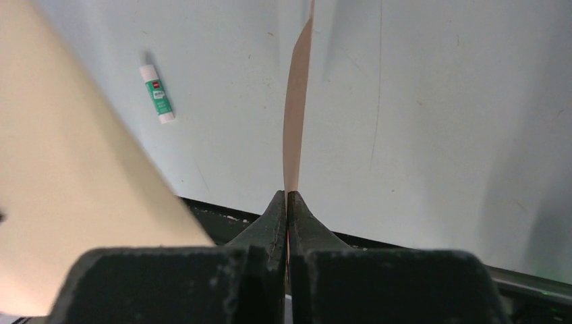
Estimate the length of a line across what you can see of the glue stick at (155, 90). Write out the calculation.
Physical size ≈ 8.0 cm
Edges: (145, 65), (168, 121)
Size in pixels = √((168 − 145)² + (121 − 65)²) = 61 px
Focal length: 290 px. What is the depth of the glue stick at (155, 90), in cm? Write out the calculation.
Depth = focal length × physical size ÷ size in pixels = 290 × 8.0 ÷ 61 = 38.0 cm
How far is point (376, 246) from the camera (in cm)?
36.6
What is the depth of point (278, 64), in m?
0.332
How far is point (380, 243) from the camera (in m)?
0.362
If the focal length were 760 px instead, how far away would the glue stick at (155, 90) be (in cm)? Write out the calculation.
Depth = focal length × physical size ÷ size in pixels = 760 × 8.0 ÷ 61 = 99.7 cm
